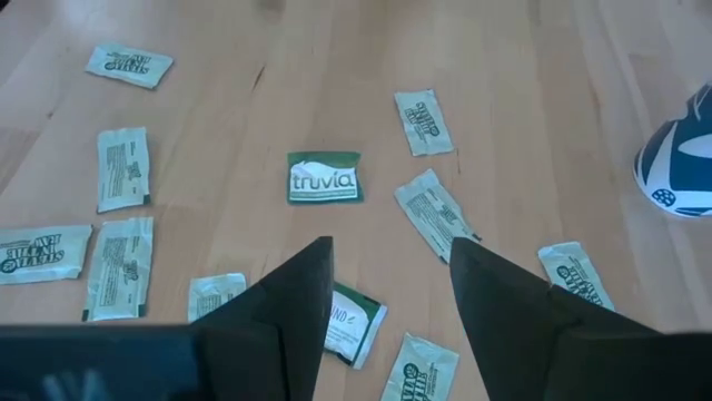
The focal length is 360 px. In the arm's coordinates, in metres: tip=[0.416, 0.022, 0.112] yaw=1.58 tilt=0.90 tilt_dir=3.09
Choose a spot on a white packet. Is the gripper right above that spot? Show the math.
White packet: at (42, 252)
Going straight down, the gripper lands at: (356, 334)
Offset right in the picture ≈ -0.191 m
Offset up in the picture ≈ 0.043 m
Picture right, in the arm's axes = (cos(yaw), sin(yaw)) = (cos(1.58), sin(1.58)) = (-0.009, 1.000)
Picture up, in the arm's axes = (-sin(yaw), cos(yaw)) = (-1.000, -0.009)
Move = offset right × picture right + offset up × picture up = -0.191 × (-0.009, 1.000) + 0.043 × (-1.000, -0.009) = (-0.041, -0.191) m
Goal = tip + move = (0.416, 0.022) + (-0.041, -0.191) = (0.375, -0.169) m
Distance to move = √((-0.041)² + (-0.191)²) = 0.195 m
Lined up (within 0.02 m)? 0.195 ≥ 0.02, so no
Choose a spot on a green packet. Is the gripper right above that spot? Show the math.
Green packet: at (323, 179)
Going straight down, the gripper lands at: (356, 334)
Offset right in the picture ≈ -0.024 m
Offset up in the picture ≈ 0.100 m
Picture right, in the arm's axes = (cos(yaw), sin(yaw)) = (cos(1.58), sin(1.58)) = (-0.009, 1.000)
Picture up, in the arm's axes = (-sin(yaw), cos(yaw)) = (-1.000, -0.009)
Move = offset right × picture right + offset up × picture up = -0.024 × (-0.009, 1.000) + 0.100 × (-1.000, -0.009) = (-0.100, -0.025) m
Goal = tip + move = (0.416, 0.022) + (-0.100, -0.025) = (0.316, -0.003) m
Distance to move = √((-0.100)² + (-0.025)²) = 0.103 m
Lined up (within 0.02 m)? 0.103 ≥ 0.02, so no
